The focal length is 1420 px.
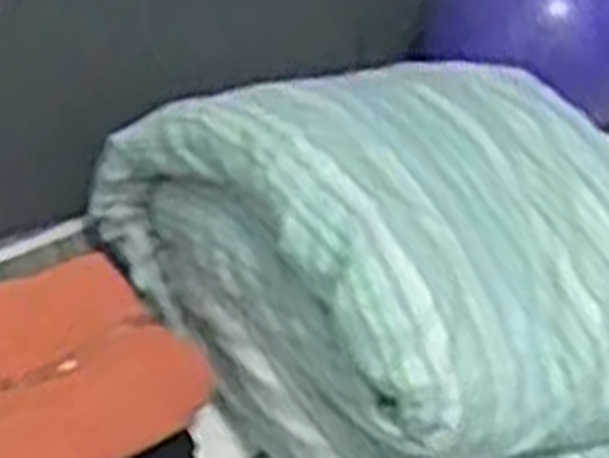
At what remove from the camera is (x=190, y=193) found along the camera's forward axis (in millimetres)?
1169

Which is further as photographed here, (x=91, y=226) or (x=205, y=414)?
(x=91, y=226)

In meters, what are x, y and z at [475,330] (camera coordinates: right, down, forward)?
(0.117, 0.070, 1.006)

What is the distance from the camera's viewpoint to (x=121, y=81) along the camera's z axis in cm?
143.6

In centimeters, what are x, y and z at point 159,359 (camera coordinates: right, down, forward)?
(-11.7, 10.5, 114.1)

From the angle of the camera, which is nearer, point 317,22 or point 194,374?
point 194,374

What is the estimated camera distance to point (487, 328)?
101.5cm

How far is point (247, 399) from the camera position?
1.13 m

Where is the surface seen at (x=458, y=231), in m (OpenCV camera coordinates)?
(0.111, 0.002, 1.059)

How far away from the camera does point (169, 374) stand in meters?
1.14

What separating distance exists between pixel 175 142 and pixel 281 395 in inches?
8.96

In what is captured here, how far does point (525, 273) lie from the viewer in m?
1.07

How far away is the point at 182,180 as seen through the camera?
117.9 centimetres

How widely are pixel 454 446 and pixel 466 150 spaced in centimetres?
27.7

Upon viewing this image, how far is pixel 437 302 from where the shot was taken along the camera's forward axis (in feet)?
3.26

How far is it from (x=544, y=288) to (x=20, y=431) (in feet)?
1.32

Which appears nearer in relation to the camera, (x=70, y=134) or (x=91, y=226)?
(x=91, y=226)

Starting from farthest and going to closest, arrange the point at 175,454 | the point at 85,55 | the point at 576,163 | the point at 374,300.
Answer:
the point at 85,55
the point at 576,163
the point at 175,454
the point at 374,300

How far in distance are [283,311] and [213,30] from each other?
18.52 inches

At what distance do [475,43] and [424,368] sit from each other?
513 millimetres

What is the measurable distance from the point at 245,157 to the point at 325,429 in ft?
0.69

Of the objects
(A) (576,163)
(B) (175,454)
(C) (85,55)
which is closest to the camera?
(B) (175,454)

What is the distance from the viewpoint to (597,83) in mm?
1440
